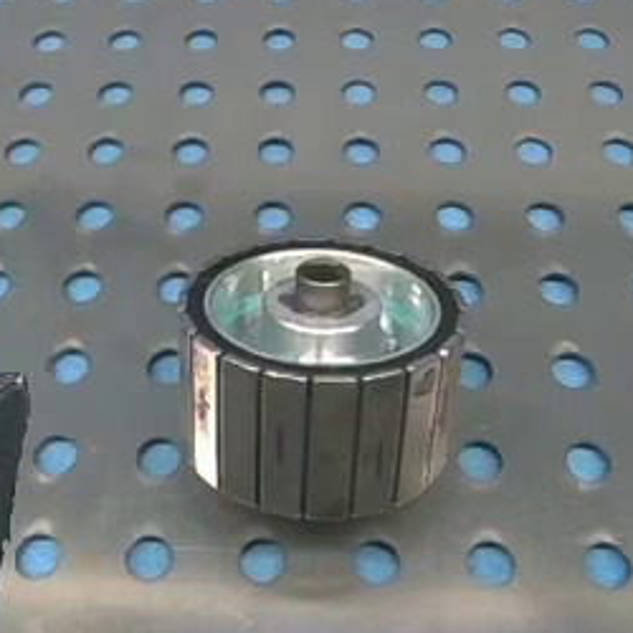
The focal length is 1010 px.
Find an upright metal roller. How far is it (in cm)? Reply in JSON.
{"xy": [322, 381], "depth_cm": 12.8}
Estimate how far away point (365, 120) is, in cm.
20.8
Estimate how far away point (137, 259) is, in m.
0.187
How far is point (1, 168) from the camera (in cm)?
20.3
